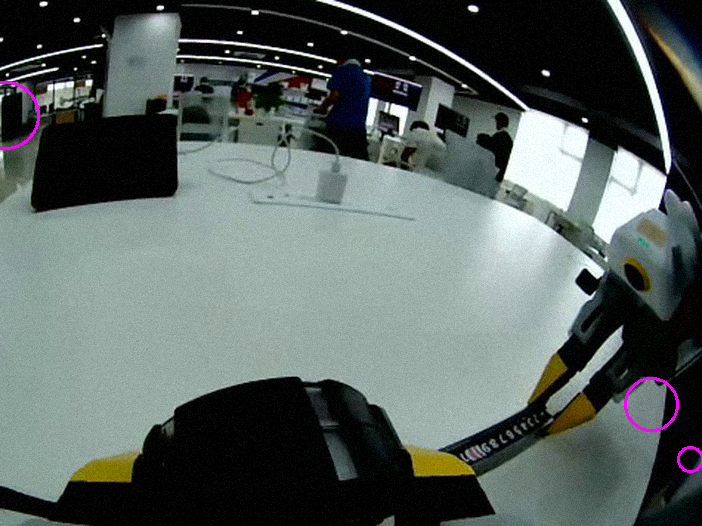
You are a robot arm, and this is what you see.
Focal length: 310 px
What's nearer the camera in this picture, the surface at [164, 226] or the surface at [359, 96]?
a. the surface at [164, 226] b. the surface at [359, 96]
a. the surface at [164, 226]
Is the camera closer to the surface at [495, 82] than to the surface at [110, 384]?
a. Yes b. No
b. No
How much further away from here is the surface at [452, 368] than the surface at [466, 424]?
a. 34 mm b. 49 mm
b. 49 mm
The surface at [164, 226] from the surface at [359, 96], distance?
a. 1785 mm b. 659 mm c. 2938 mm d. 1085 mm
c. 2938 mm
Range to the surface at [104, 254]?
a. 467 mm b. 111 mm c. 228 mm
c. 228 mm
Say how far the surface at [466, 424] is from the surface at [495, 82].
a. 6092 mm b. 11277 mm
a. 6092 mm
